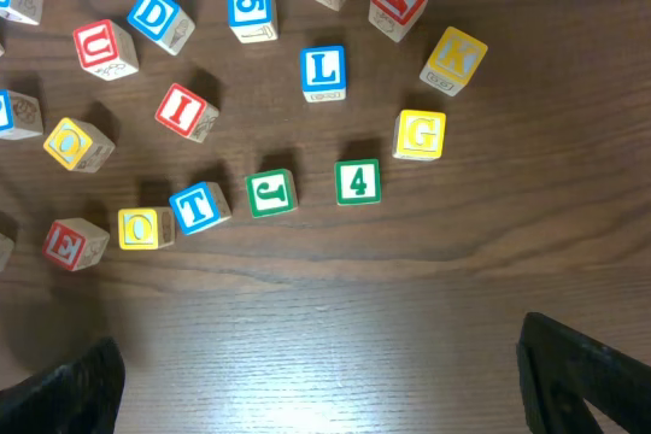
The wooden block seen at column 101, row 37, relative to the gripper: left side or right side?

left

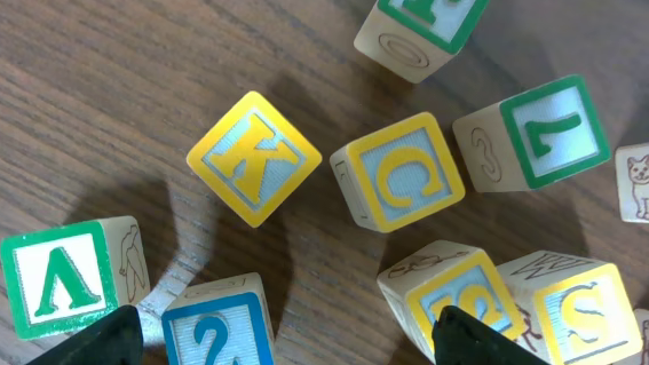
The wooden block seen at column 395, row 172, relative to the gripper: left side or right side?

right

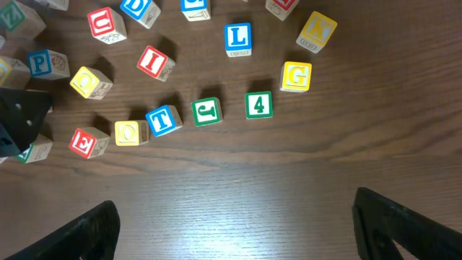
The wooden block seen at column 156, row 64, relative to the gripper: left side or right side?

left

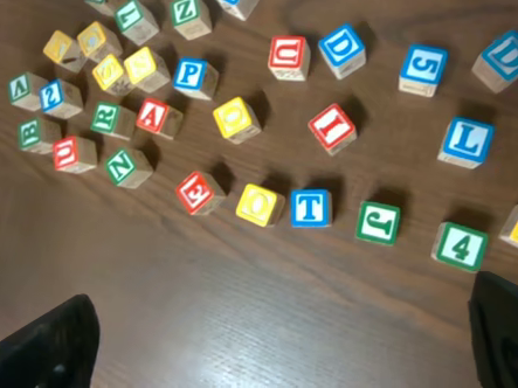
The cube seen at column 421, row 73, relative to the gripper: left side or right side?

right

